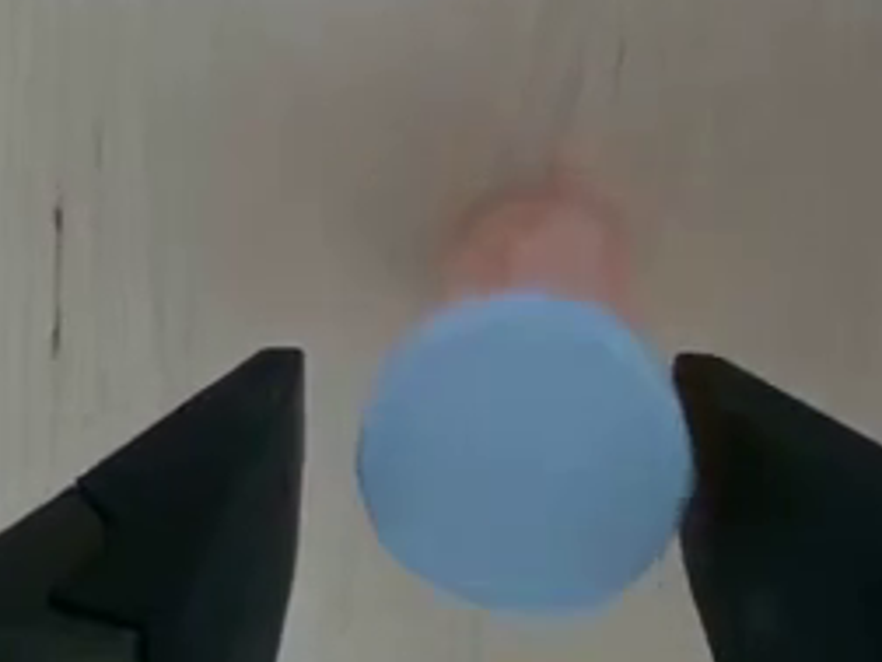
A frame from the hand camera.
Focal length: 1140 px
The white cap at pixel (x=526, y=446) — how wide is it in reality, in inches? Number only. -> 1.0
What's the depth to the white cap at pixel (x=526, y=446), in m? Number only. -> 0.090
